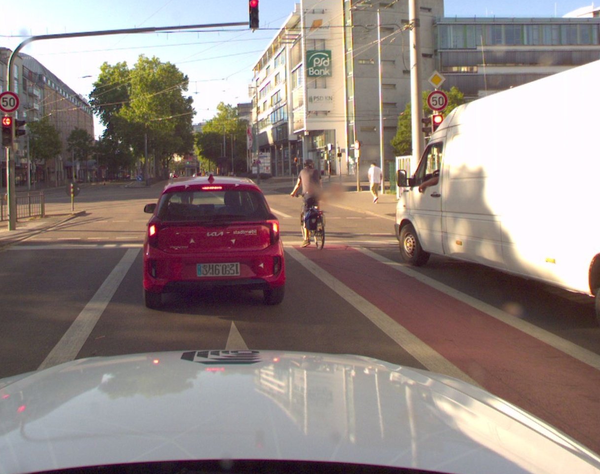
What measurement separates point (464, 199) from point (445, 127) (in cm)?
124

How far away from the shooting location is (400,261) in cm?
866

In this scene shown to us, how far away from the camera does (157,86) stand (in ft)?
199

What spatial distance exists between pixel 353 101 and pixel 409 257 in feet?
186

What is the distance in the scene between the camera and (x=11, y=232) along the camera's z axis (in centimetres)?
1170

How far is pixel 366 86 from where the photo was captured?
62.4 meters

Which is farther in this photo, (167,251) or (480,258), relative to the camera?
(480,258)

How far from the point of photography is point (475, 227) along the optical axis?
656cm

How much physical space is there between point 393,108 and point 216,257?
206 feet

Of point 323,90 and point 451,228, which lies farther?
point 323,90

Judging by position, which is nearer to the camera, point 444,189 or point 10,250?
point 444,189

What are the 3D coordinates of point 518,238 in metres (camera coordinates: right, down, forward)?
(2.31, -0.03, 5.77)

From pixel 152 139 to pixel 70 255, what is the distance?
54456 millimetres

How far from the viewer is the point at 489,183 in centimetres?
620

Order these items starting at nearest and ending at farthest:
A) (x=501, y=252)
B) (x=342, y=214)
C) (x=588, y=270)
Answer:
(x=588, y=270) < (x=501, y=252) < (x=342, y=214)

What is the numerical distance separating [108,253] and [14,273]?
77.6 inches

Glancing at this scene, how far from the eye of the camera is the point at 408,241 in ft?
28.2

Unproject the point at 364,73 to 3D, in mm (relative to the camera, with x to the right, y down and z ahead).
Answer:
(8127, -20906, 62065)

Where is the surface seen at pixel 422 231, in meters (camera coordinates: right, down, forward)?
(1.82, -0.14, 7.94)

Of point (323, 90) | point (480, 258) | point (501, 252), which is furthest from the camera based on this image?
point (323, 90)

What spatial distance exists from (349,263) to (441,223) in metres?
1.62

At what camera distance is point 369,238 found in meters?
11.3

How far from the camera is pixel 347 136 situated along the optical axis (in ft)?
212
